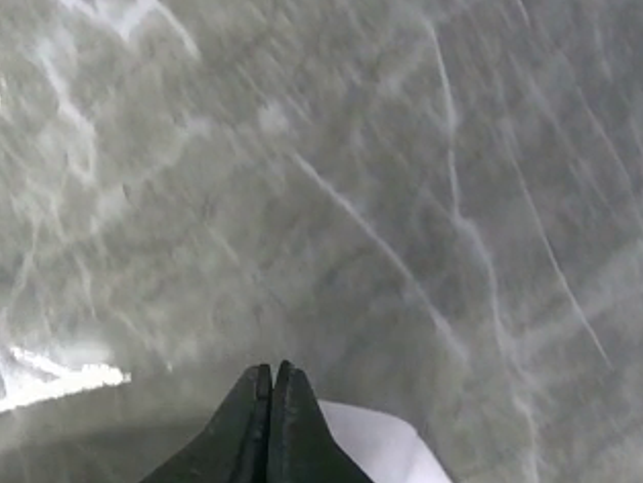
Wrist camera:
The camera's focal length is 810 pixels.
Distance of the spot at <412, 256> relative to the spot at <605, 436>? Give it in centimeters. Number only.
6.4

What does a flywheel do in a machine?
It stores rotational energy and smooths out changes in speed.

Depth to the spot at <412, 256>, please. Give it in centimeters. Number only.
15.8

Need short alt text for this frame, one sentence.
Dark gripper tips over a grey marble-look surface with a white object partly in view at the bottom edge.

Estimate depth: the spot @ <406, 467>. Give it in centimeters. Number only.
17.4

What's the depth to the spot at <605, 436>? Give it in centimeters. Number only.
17.8

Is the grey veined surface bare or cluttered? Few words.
Mostly bare

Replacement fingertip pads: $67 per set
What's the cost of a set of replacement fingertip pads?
A set of replacement fingertip pads costs $67.

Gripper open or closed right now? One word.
Closed

